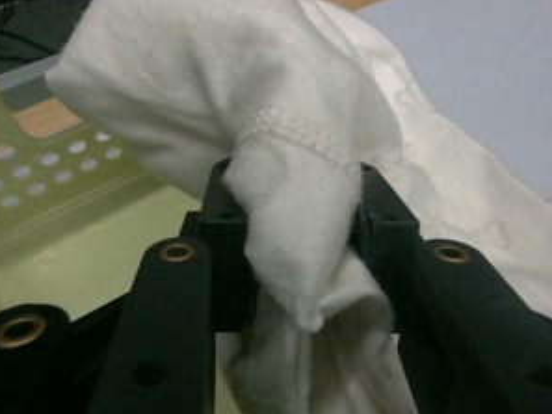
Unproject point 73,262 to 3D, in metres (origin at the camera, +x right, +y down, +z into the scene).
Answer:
(-0.111, 0.031, 0.217)

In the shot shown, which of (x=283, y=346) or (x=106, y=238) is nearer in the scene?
(x=283, y=346)

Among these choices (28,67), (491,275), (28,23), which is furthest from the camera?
(28,23)

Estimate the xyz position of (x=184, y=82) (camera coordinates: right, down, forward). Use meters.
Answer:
(-0.023, -0.031, 0.100)

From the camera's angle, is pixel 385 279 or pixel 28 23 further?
pixel 28 23

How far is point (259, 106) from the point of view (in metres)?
0.09

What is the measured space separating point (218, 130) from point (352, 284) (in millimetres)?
53

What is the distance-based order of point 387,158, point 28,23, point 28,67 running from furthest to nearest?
point 28,23
point 28,67
point 387,158

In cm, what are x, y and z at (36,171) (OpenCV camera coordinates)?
(-12.6, -1.9, 20.7)

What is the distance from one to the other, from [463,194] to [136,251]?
16.8 cm

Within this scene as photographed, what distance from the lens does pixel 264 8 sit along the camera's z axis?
94 millimetres

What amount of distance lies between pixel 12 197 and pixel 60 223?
28 mm

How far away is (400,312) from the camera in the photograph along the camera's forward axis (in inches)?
3.20

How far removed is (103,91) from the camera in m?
0.10

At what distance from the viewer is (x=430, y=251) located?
0.251ft

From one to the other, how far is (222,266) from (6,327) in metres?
0.04

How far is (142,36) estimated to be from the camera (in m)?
0.10

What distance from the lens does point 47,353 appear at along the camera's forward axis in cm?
5.5

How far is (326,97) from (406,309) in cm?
4.8

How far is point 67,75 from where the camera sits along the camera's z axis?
0.314 ft

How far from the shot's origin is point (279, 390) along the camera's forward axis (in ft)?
0.27

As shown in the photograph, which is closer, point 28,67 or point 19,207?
point 28,67

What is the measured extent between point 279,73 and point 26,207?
0.628 feet
